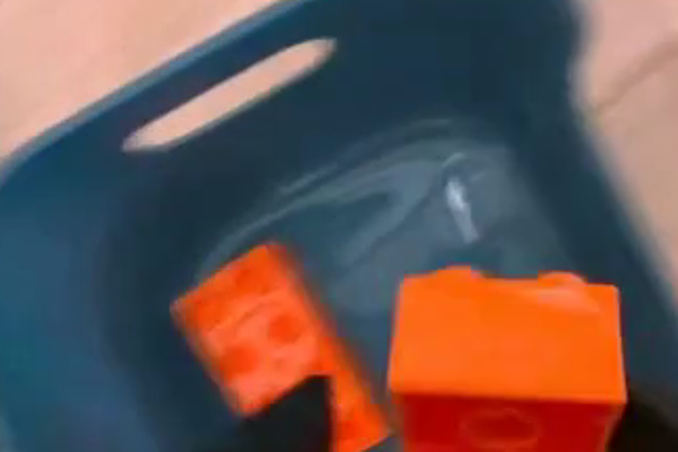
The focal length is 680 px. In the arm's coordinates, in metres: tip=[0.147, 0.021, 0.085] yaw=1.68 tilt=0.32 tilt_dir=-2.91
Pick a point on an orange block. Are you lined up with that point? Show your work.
Orange block: at (507, 400)
Spot straight below the gripper: (472, 403)
Error right in the image ≈ 0.004 m
Error up in the image ≈ 0.004 m
Image right, in the arm's axes = (cos(yaw), sin(yaw)) = (cos(1.68), sin(1.68)) = (-0.109, 0.994)
Image up, in the arm's axes = (-sin(yaw), cos(yaw)) = (-0.994, -0.109)
Move = error right · image right + error up · image up = 0.004 · (-0.109, 0.994) + 0.004 · (-0.994, -0.109) = (-0.004, 0.004) m
New position = tip + move = (0.147, 0.021) + (-0.004, 0.004) = (0.143, 0.025) m
Distance to move = √((-0.004)² + 0.004²) = 0.006 m
Lined up (within 0.02 m)? 0.006 < 0.02, so yes
